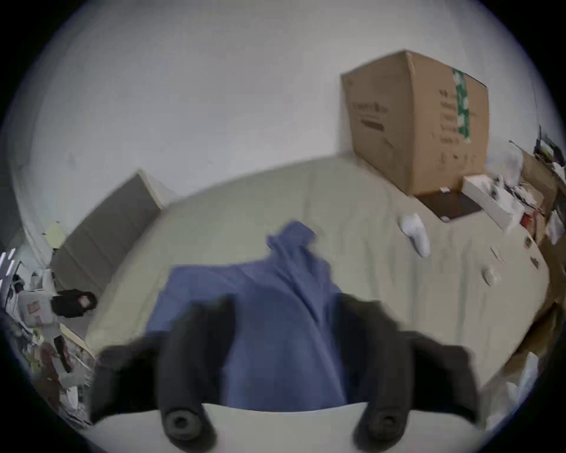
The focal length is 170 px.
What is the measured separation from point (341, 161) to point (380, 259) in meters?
0.694

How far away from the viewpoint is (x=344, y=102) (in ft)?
2.539

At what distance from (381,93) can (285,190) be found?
1.916ft

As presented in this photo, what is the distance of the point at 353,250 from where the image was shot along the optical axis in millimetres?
389

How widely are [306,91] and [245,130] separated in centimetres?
43.2

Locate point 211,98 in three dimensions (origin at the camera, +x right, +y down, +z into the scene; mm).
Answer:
(-422, -759, 740)

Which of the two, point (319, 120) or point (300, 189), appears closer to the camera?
point (300, 189)

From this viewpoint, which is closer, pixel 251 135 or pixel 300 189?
pixel 300 189

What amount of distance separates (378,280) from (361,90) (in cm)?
81.0

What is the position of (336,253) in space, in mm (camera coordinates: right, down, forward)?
(132, 66, 397)

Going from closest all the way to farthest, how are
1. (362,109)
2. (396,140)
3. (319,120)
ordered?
(396,140) < (362,109) < (319,120)

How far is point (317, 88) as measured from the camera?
2.402 ft

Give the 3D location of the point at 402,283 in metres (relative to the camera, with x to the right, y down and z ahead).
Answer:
(0.250, 0.119, 0.281)

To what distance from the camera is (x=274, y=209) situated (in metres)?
0.630

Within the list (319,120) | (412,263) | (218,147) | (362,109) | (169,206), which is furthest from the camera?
(169,206)

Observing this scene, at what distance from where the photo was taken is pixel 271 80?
70.2 cm

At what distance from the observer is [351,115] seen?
791mm

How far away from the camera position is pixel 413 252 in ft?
1.066

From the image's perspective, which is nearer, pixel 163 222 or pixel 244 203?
pixel 244 203

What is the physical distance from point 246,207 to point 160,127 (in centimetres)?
90.6

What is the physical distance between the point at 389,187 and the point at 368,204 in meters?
0.164

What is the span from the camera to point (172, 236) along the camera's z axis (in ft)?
2.304

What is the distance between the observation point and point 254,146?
37.54 inches
